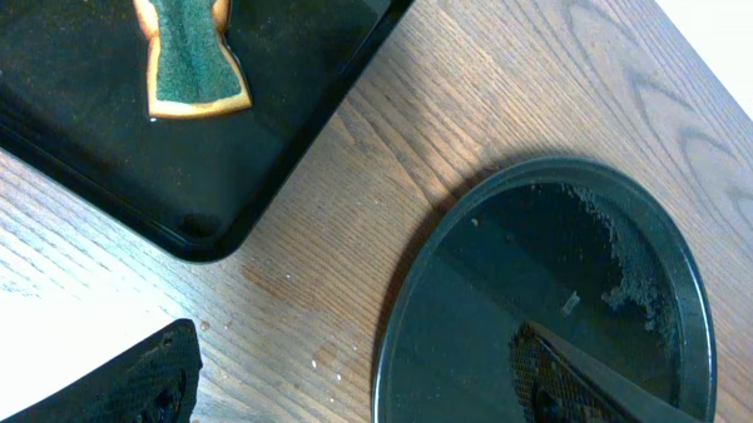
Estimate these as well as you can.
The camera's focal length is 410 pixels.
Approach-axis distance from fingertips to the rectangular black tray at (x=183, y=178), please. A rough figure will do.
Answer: 6 in
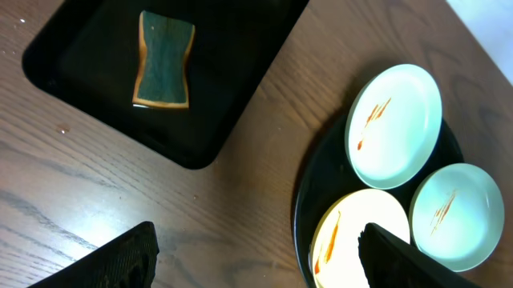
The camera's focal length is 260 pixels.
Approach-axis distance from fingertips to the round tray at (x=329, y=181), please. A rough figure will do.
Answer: 10 in
